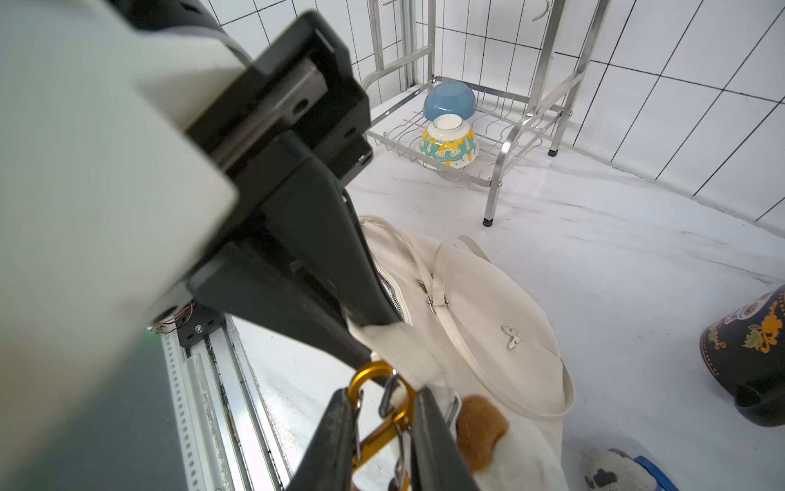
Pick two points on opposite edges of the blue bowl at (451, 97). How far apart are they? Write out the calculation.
Physical size ≈ 10.2 cm
Opposite edges: (425, 101), (475, 100)
Apparent size = sqrt((475 - 425)^2 + (101 - 100)^2) = 50 px
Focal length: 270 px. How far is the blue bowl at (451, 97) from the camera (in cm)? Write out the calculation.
Depth = focal length * physical size / apparent size = 270 * 10.2 / 50 = 55.1 cm
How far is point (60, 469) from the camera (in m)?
0.36
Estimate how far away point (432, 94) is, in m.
0.59
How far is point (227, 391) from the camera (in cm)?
38.2
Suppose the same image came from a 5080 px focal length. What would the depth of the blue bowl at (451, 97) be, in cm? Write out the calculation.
Depth = focal length * physical size / apparent size = 5080 * 10.2 / 50 = 1036.3 cm
